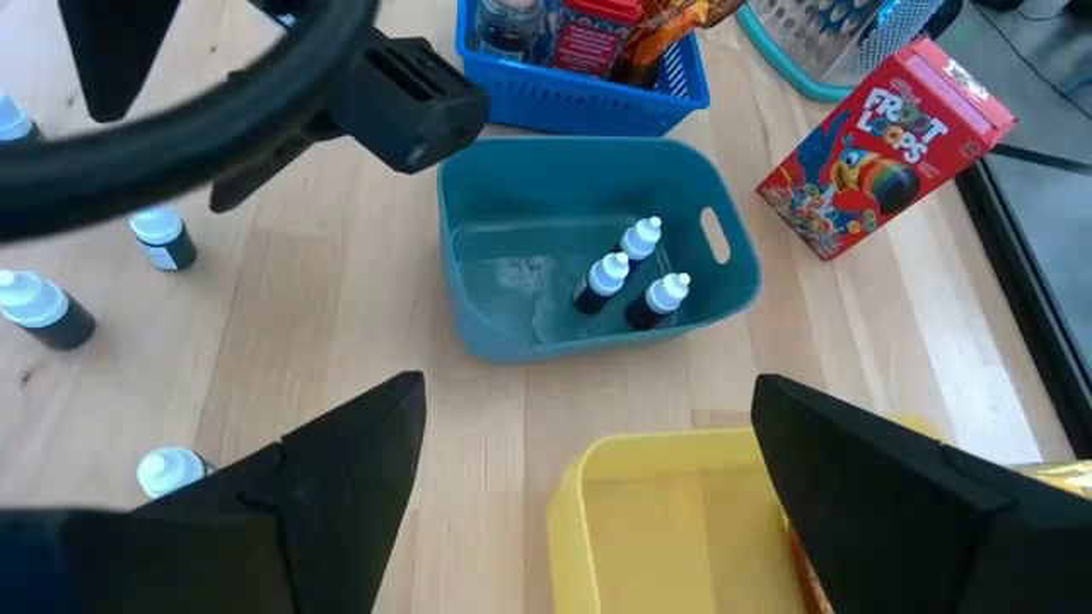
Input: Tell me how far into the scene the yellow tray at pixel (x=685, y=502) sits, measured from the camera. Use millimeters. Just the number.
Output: 277
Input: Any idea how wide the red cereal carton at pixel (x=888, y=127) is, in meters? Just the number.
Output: 0.070
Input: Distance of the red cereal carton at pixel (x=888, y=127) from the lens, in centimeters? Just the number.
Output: 31.0
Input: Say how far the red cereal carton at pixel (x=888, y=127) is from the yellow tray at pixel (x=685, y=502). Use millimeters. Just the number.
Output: 237
